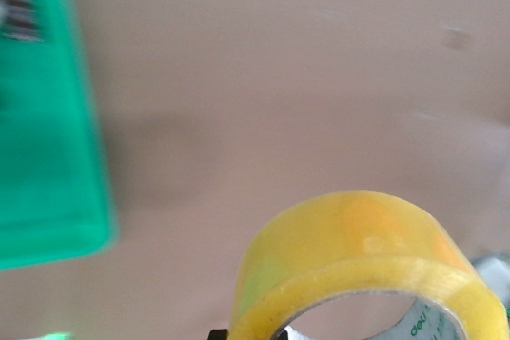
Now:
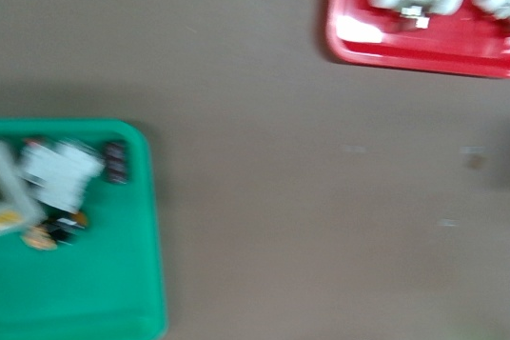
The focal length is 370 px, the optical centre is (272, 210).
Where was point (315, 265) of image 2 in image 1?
[283, 160]
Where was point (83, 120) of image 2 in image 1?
out of view
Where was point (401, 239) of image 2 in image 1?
[375, 131]
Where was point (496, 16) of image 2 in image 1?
out of view
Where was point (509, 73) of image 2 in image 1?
out of view
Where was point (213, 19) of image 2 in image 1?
out of view
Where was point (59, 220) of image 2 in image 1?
out of view
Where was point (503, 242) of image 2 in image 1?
[475, 137]
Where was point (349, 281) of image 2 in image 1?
[320, 179]
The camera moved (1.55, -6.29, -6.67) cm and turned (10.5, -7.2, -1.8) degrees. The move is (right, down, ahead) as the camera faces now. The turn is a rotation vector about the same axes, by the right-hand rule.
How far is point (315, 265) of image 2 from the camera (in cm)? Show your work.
Same point in image 1: (283, 160)
Lens distortion: small
Without the rotation = (283, 160) rotated by (-10.5, 7.2, 1.8) degrees = (330, 229)
Shift in y = 229 - 265 = -36 px
Pixels from centre = 229 - 210 = 19 px
Depth = (focal length × move down - pixels from centre × move ahead) / shift = (370 × (-6.29) - 19 × (-6.67)) / (-36) = (-2327.3 - (-126.73)) / (-36) = -2200.57 / (-36) = 61.1 cm
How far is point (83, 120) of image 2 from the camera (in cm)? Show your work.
Same point in image 1: out of view, so can't triangulate
Depth ≈ 42.4 cm
